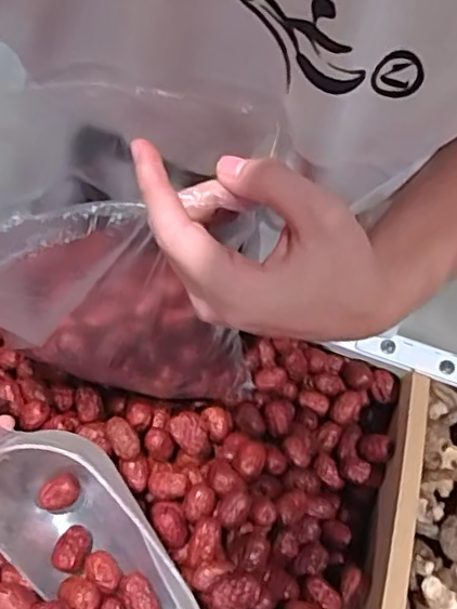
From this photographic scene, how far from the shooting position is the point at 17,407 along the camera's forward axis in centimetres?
48.0

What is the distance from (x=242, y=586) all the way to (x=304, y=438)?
0.503 feet

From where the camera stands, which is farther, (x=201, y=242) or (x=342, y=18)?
(x=201, y=242)

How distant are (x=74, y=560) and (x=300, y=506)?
6.74 inches

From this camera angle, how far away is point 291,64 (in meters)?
0.26

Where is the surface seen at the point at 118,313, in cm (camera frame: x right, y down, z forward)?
(-7.8, 0.6, 42.8)

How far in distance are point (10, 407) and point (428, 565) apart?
1.081 ft

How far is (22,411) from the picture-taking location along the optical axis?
0.48 m

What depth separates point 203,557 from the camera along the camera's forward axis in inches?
16.73

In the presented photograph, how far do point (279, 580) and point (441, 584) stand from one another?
0.365 feet

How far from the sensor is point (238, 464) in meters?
0.48

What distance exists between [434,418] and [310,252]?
32.0 centimetres

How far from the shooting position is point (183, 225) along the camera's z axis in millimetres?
256

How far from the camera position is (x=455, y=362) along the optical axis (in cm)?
54.4

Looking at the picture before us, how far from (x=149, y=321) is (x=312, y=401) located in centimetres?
19.0

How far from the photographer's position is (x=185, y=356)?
42.3 cm

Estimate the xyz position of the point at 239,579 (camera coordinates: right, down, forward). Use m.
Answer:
(0.006, 0.174, 0.398)

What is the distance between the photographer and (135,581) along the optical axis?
39.5 centimetres

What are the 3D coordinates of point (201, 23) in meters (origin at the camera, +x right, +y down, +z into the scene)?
(-0.012, -0.124, 0.268)
